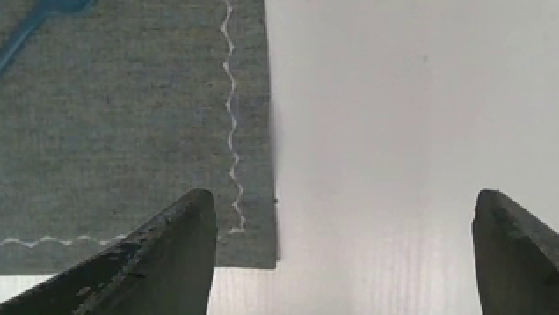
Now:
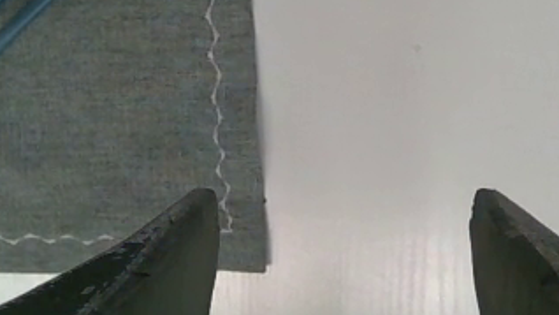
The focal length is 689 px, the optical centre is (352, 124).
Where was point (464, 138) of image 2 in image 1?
[465, 141]
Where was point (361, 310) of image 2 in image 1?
[368, 304]
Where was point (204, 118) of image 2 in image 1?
[221, 125]
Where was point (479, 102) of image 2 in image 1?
[478, 109]
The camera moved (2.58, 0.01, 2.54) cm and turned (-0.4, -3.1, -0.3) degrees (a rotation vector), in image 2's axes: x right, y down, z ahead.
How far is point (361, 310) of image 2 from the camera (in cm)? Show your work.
In image 1: (368, 304)
Lens distortion: small
Without the rotation = (368, 304) rotated by (0.4, 3.1, 0.3) degrees = (404, 300)
Disparity in x = 404 - 361 = 43 px
Pixels from centre = 404 - 352 = 52 px
Depth = (focal length * move right - pixels from centre * move ahead) / disparity = (689 * 2.58 - 52 * 2.54) / 43 = (1777.62 - 132.08) / 43 = 1645.54 / 43 = 38.3 cm
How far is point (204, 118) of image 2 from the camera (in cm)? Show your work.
In image 1: (221, 125)
Lens distortion: small
Without the rotation = (221, 125) rotated by (0.4, 3.1, 0.3) degrees = (259, 120)
Disparity in x = 259 - 204 = 55 px
Pixels from centre = 259 - 352 = -93 px
Depth = (focal length * move right - pixels from centre * move ahead) / disparity = (689 * 2.58 - (-93) * 2.54) / 55 = (1777.62 - (-236.22)) / 55 = 2013.84 / 55 = 36.6 cm
